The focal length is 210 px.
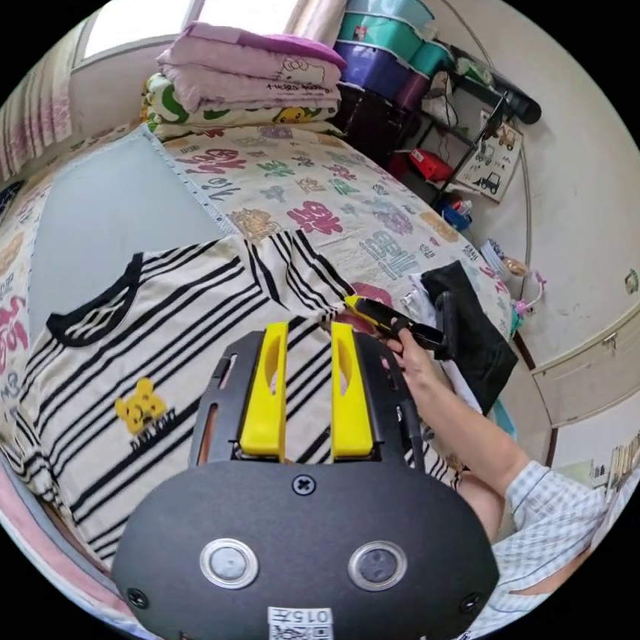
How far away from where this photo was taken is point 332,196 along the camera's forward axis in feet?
1.948

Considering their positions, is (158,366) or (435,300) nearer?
(158,366)

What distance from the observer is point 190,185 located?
1.386ft

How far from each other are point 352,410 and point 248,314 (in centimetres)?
27.5

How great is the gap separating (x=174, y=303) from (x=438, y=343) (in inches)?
17.52

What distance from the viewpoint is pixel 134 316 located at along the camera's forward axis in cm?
24.7

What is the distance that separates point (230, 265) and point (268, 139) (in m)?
0.767

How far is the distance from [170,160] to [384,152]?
1599mm

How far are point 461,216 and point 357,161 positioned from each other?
112.7 centimetres

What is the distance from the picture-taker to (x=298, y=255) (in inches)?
16.98

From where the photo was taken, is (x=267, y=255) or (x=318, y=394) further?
(x=267, y=255)

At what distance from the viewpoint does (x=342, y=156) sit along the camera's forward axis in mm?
814

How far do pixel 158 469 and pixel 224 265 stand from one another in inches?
13.23

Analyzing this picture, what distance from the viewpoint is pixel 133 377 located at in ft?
0.709

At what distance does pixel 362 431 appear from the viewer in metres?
0.067

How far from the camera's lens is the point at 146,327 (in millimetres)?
251

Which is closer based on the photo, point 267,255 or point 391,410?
point 391,410

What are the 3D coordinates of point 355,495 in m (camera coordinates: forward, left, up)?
(0.043, -0.010, -0.045)

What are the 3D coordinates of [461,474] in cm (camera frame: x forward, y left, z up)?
(31.6, -30.5, -32.4)

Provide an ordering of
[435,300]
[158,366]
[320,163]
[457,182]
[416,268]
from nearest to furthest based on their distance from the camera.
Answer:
[158,366] < [435,300] < [416,268] < [320,163] < [457,182]

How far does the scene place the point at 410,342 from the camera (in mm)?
334

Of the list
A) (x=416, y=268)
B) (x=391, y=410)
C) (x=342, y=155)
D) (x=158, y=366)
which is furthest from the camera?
(x=342, y=155)

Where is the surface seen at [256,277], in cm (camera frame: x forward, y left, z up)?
(35.0, 11.0, 7.5)
